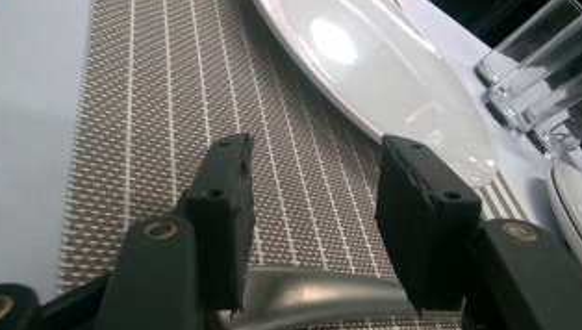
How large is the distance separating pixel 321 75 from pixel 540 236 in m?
0.11

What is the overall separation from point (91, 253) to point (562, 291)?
9.1 centimetres

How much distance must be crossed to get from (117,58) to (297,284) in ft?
0.30

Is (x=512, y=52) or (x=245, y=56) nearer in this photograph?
(x=245, y=56)

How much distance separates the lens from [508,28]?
1.61 meters

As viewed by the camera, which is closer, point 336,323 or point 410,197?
point 410,197

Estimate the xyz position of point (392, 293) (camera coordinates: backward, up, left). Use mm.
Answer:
(-136, -44, -34)

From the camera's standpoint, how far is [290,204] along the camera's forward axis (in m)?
0.14

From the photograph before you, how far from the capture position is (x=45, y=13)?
0.12 meters

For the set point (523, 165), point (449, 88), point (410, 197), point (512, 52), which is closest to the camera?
point (410, 197)

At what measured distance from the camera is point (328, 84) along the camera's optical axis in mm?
167

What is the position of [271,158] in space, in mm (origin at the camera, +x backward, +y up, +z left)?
(-148, 2, 7)

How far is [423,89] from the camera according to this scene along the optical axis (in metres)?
0.30

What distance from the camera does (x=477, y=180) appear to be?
0.22 m

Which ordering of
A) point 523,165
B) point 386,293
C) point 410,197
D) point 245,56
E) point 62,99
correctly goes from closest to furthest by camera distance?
point 410,197 < point 62,99 < point 386,293 < point 245,56 < point 523,165

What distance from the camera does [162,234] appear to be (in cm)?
7.0

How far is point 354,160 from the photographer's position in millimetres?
183

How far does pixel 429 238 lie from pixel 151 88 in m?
0.10

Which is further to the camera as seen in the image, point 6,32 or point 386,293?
point 386,293

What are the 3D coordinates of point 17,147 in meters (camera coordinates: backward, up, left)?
(-0.094, 0.004, 0.065)

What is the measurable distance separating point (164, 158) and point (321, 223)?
0.195ft

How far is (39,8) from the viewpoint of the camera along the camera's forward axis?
12.3 cm

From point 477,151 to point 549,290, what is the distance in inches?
8.57
